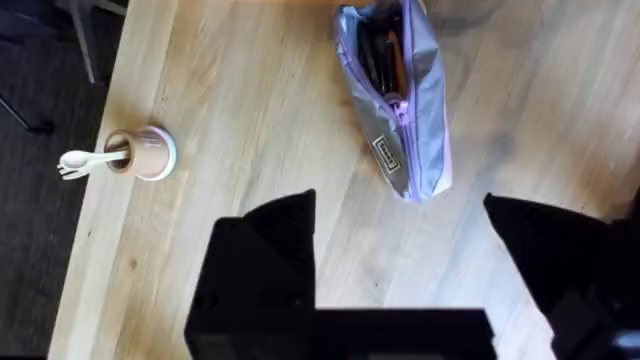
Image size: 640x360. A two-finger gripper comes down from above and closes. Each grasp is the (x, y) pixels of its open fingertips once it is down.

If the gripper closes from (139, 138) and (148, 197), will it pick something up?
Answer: No

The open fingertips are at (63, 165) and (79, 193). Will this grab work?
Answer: No

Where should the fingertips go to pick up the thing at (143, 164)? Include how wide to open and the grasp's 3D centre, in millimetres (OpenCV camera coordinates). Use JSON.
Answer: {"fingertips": [[115, 123], [122, 184]], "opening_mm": 83, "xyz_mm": [-265, -39, 487]}

